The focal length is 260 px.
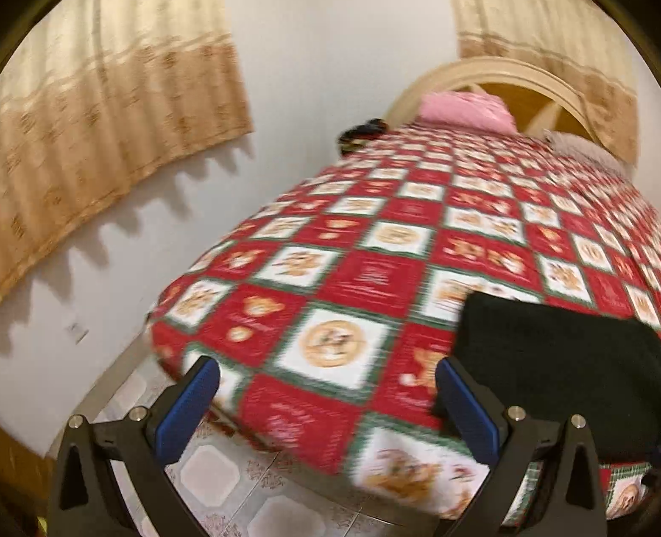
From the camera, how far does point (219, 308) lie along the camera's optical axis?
28.4cm

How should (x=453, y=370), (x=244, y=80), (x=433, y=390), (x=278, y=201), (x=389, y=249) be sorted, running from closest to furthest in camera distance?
(x=453, y=370) → (x=433, y=390) → (x=389, y=249) → (x=278, y=201) → (x=244, y=80)

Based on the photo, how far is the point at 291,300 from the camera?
27.7cm

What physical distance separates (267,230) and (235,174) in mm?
1013

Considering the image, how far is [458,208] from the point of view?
41.2 cm

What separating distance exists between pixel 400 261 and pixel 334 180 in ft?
1.211

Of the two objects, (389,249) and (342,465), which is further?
(389,249)

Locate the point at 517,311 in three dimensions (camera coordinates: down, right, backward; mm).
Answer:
(36, 170, -191)

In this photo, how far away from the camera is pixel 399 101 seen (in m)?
1.534

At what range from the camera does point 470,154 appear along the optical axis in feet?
2.418

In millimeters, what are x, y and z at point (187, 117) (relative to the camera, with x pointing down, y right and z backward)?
(-658, -602, -855)

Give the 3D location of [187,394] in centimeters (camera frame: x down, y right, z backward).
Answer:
(4.3, -5.0, -7.3)

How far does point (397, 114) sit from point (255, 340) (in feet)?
6.173

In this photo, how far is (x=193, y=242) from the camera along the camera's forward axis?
1121 mm

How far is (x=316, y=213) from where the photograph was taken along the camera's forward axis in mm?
449

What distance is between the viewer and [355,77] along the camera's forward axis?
1.574m

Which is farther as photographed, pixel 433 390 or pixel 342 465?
pixel 433 390

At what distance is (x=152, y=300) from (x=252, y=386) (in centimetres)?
105.5

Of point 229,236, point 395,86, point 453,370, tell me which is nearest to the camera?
point 453,370

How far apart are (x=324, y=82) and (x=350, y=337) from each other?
2.134 m

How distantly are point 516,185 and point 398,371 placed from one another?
1.811ft

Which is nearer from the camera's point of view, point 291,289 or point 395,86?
point 291,289

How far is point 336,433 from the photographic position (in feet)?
0.537
